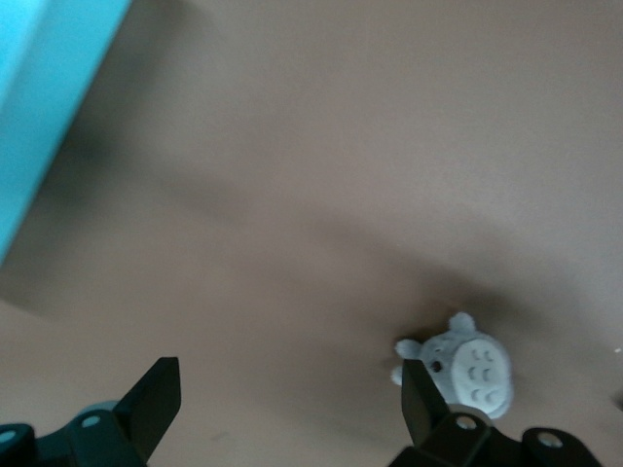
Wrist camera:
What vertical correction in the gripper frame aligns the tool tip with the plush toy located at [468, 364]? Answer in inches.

2.9 inches down

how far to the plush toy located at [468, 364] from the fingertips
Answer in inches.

10.0 inches

